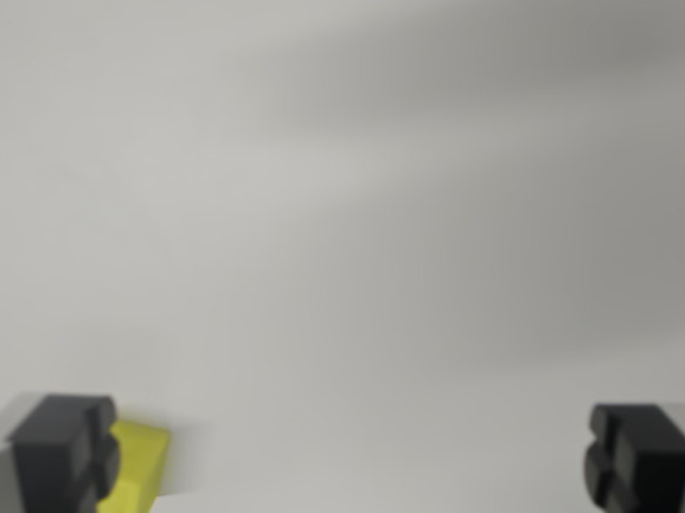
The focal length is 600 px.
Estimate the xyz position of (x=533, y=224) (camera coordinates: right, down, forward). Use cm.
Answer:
(11.2, -1.9, 34.9)

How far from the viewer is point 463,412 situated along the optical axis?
1.266ft

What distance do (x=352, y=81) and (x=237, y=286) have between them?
13.9 centimetres

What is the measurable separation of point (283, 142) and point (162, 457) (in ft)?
0.71

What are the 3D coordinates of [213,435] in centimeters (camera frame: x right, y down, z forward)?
(-8.5, 11.8, 39.9)

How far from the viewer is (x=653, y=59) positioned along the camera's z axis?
1.053 feet

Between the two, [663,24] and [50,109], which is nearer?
[663,24]

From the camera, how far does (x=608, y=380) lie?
37.4 cm

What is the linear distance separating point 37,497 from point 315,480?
337mm

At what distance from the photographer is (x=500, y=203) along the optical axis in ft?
1.14

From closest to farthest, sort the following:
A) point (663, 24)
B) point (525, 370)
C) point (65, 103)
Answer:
point (663, 24) < point (65, 103) < point (525, 370)

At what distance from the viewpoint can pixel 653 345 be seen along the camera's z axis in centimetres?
36.7

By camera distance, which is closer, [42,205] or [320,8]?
[320,8]

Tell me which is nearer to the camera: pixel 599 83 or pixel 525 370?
pixel 599 83

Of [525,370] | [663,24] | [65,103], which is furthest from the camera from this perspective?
[525,370]

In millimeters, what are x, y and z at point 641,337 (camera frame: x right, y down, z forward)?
(183, 49, 366)

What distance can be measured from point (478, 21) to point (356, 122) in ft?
0.27

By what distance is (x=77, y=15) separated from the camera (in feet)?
1.08

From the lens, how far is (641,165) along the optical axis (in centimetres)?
33.7

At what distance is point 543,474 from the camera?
1.296 ft

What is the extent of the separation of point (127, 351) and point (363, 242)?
6.51 inches

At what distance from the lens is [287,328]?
37.5cm

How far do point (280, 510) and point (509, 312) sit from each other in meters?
0.21
